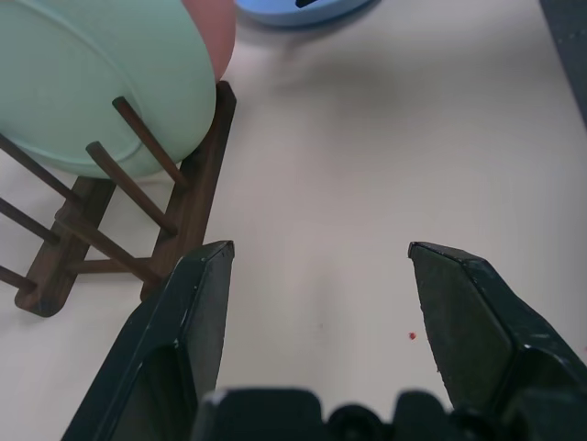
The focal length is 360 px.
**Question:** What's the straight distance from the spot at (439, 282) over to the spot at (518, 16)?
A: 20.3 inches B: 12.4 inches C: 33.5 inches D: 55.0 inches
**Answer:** B

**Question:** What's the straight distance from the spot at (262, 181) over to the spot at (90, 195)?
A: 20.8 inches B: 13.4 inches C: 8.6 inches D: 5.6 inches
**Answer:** D

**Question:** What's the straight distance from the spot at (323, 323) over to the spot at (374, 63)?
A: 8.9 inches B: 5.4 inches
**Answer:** A

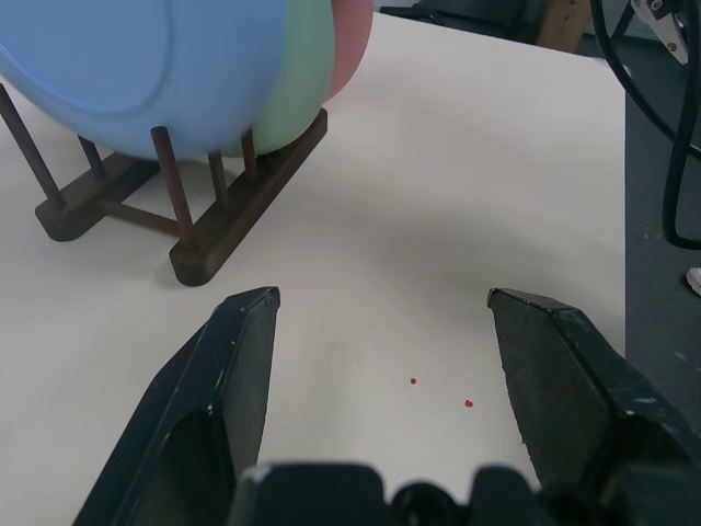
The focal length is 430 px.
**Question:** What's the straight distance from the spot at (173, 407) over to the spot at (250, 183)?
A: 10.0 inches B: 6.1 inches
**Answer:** A

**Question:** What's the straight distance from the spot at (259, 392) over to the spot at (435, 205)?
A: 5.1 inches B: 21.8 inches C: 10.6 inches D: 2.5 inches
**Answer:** C

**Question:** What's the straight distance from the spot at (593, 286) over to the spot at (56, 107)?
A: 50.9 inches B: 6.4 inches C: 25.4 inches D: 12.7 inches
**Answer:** D

